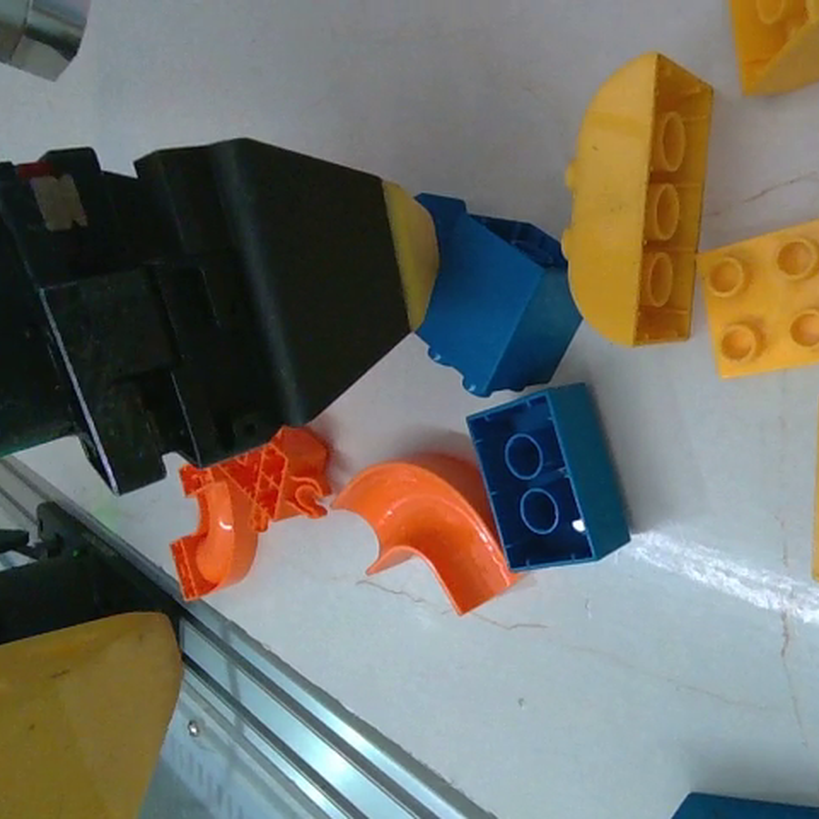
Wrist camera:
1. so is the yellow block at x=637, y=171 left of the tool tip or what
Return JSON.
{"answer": false}
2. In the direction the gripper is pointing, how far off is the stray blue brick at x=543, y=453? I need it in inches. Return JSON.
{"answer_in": 3.6}
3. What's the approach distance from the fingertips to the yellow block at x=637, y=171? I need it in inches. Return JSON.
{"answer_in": 3.4}
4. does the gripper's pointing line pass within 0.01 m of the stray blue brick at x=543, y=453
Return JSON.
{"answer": false}
